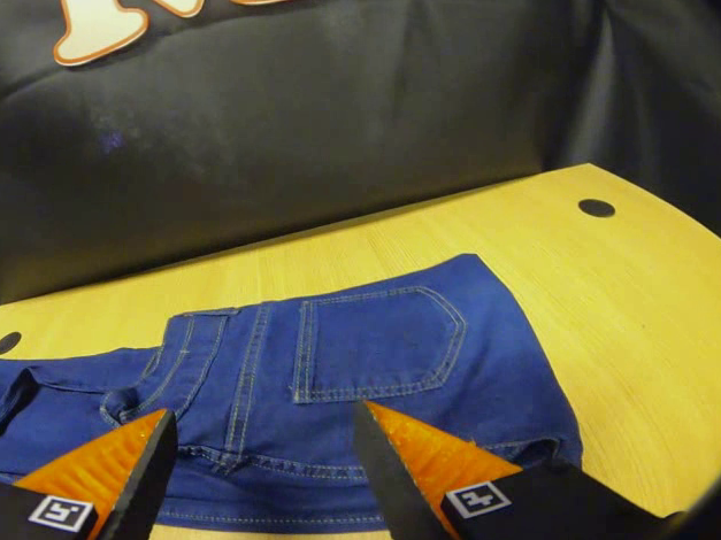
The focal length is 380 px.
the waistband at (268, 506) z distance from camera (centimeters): 17.0
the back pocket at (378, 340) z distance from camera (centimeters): 25.9
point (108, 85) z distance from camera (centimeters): 28.7
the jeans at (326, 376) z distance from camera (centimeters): 23.5
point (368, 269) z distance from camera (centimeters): 39.7
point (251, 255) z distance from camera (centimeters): 45.7
